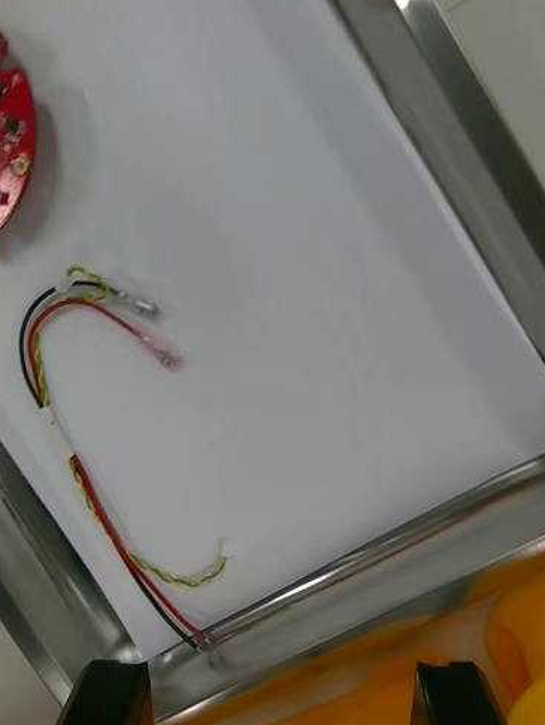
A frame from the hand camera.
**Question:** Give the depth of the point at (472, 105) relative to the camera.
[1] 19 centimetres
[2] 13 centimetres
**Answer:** 1

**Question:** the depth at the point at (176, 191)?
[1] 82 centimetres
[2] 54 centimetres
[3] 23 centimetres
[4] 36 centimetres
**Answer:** 3

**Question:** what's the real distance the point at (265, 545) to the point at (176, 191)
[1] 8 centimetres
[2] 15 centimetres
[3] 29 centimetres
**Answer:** 2

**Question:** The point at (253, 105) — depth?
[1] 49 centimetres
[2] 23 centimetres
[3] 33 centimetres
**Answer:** 2

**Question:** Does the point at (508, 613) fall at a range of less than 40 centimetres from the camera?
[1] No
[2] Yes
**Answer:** 2

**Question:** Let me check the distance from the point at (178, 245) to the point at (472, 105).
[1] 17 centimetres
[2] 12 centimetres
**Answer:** 2

